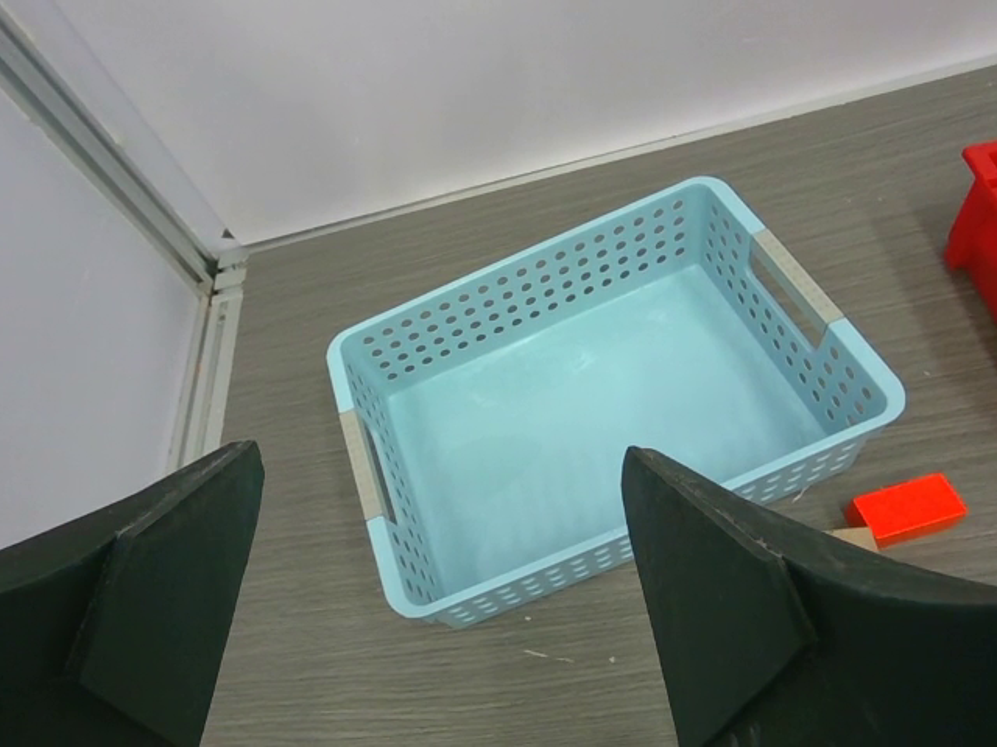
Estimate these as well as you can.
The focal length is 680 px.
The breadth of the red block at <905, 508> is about 3.1 cm.
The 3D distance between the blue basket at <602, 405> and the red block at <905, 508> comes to 18.9 cm.
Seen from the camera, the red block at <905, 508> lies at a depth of 37.0 cm.
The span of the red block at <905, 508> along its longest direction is 5.6 cm.
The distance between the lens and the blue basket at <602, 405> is 47.9 cm.
